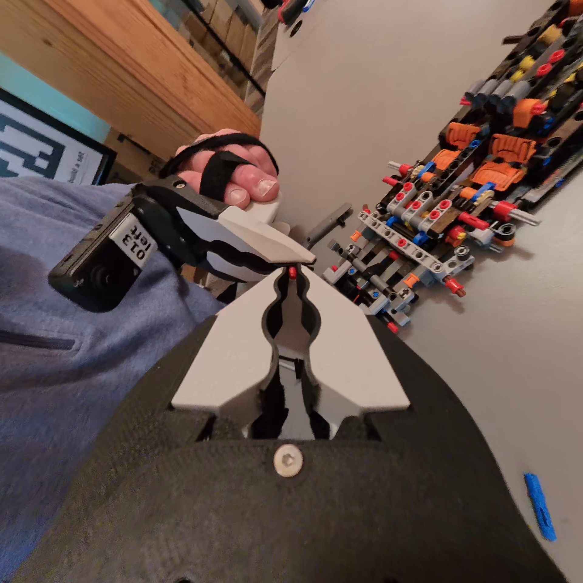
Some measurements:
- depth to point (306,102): 0.380 meters.
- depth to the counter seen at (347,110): 0.308 meters.
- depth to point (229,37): 2.919 meters.
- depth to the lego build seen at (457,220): 0.158 meters.
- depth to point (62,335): 0.242 meters.
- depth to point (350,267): 0.216 meters.
